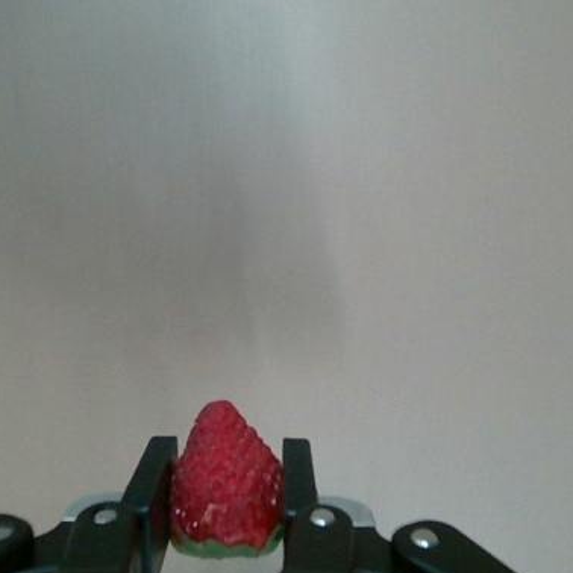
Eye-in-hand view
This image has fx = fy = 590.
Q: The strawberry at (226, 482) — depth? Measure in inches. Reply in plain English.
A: The strawberry at (226, 482) appears at a camera distance of 5.1 in.
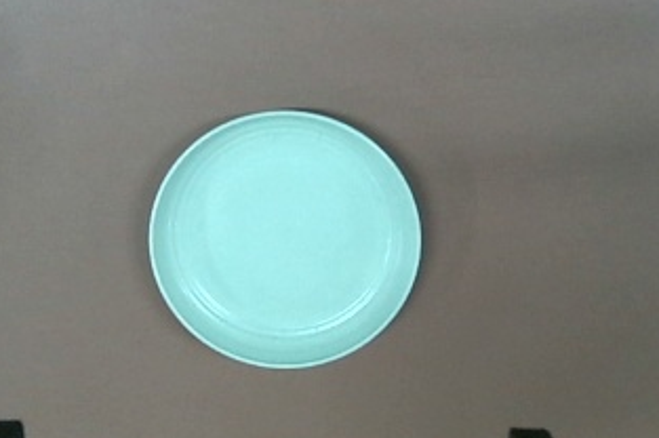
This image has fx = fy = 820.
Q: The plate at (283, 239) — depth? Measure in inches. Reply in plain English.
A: The plate at (283, 239) appears at a camera distance of 24.4 in.
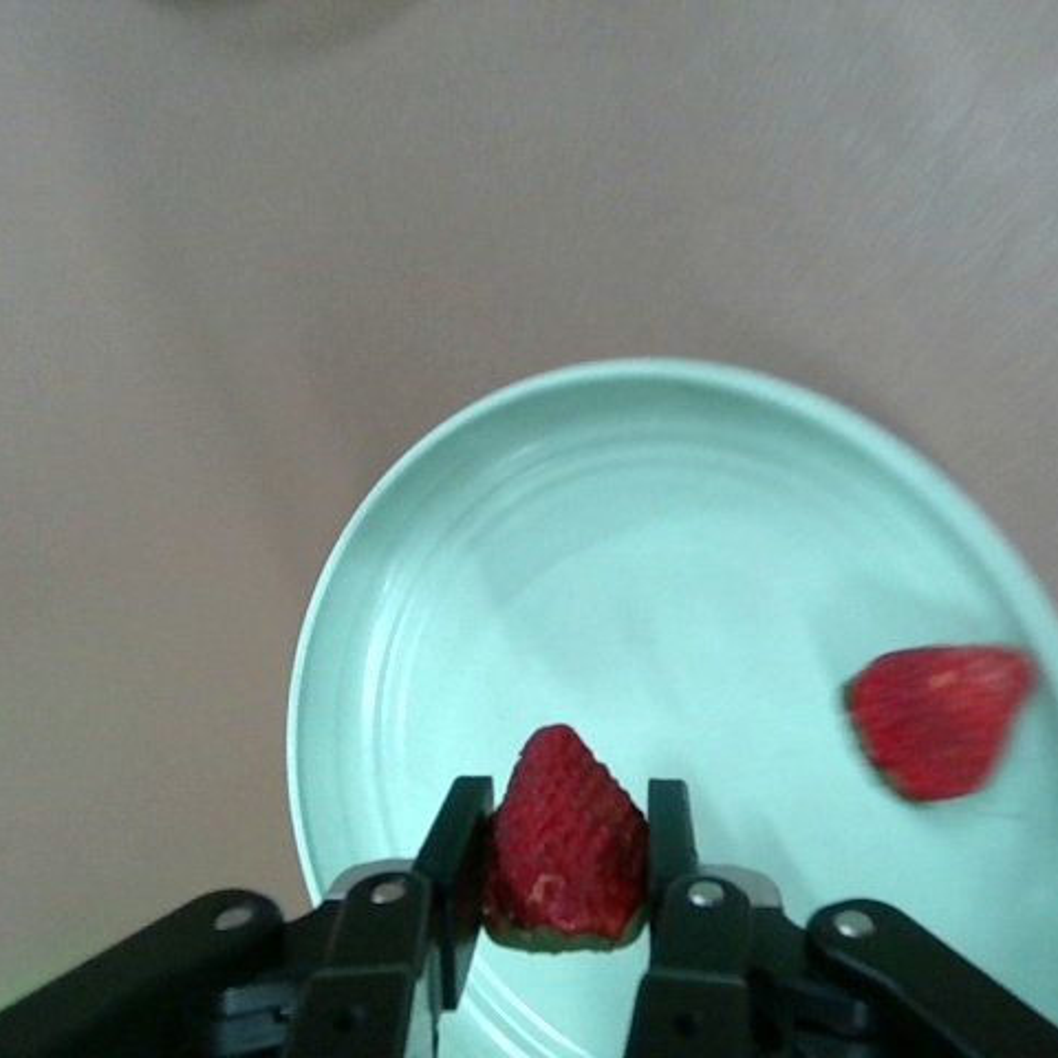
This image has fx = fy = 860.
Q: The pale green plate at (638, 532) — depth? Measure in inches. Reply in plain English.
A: The pale green plate at (638, 532) appears at a camera distance of 8.3 in.
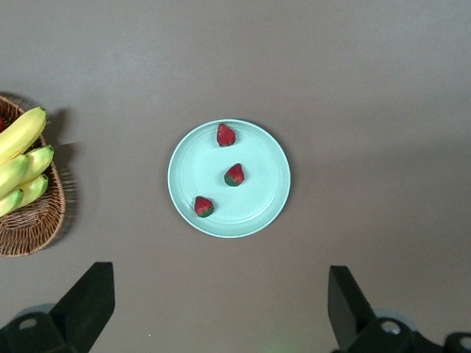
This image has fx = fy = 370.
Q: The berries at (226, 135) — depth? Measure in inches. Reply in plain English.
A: The berries at (226, 135) appears at a camera distance of 22.9 in.
